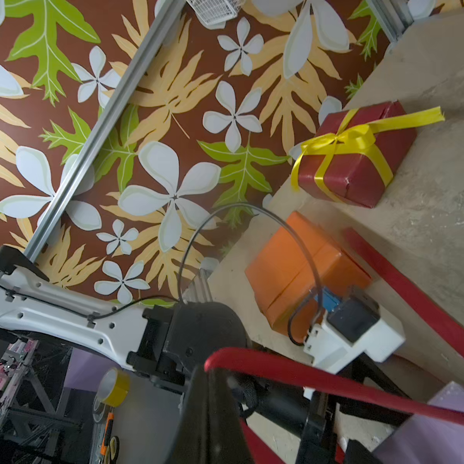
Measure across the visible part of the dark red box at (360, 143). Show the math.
Real span: about 15.3 cm
Opposite edges: (326, 117), (396, 171)
Apparent span = sqrt((396 - 326)^2 + (171 - 117)^2) = 88 px
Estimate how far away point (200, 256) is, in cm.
76.1
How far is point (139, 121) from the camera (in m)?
0.58
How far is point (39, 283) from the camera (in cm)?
30.2
